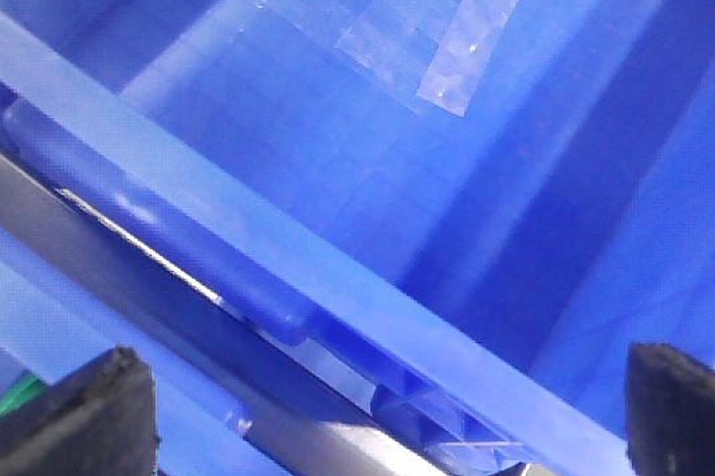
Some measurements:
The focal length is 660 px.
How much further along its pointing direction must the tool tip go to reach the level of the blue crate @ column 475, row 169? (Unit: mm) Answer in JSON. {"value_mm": 263}
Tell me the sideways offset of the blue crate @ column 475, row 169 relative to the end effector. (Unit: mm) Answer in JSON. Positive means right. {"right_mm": 54}
